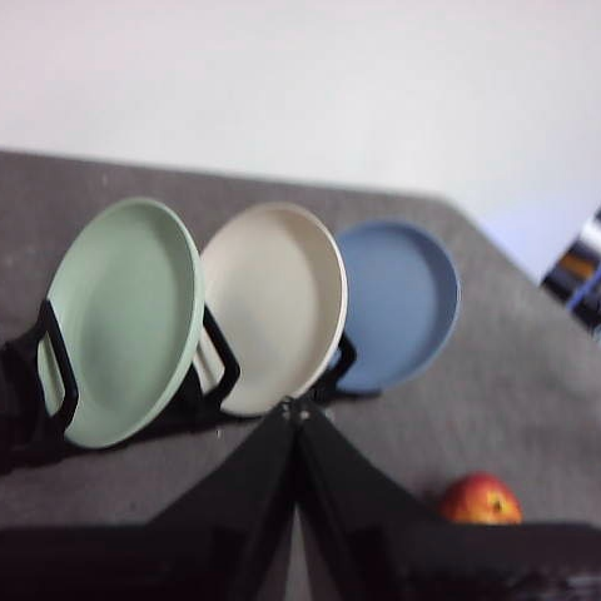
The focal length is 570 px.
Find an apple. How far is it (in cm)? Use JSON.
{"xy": [476, 500], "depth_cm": 50.7}
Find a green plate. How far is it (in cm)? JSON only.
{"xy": [128, 288], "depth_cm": 47.9}
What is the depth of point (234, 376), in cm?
49.2
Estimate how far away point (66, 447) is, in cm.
45.0
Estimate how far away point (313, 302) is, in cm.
49.9
